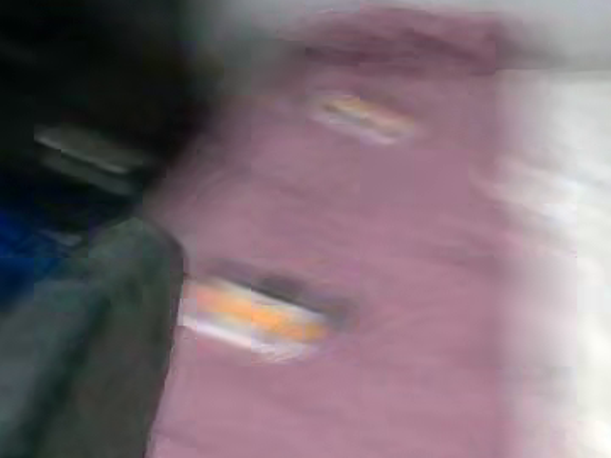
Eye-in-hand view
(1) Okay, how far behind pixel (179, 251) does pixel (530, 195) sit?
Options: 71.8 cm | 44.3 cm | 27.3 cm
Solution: 71.8 cm
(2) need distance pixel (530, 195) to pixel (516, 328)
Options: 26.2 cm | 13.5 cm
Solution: 26.2 cm
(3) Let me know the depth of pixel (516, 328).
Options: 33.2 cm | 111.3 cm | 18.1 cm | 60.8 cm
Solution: 60.8 cm
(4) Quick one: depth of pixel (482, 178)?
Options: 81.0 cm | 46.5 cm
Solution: 81.0 cm
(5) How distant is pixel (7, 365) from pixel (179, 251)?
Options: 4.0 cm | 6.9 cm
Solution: 4.0 cm
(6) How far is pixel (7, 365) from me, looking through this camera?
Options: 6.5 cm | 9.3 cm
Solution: 6.5 cm
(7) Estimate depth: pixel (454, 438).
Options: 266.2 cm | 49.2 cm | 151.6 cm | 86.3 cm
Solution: 49.2 cm
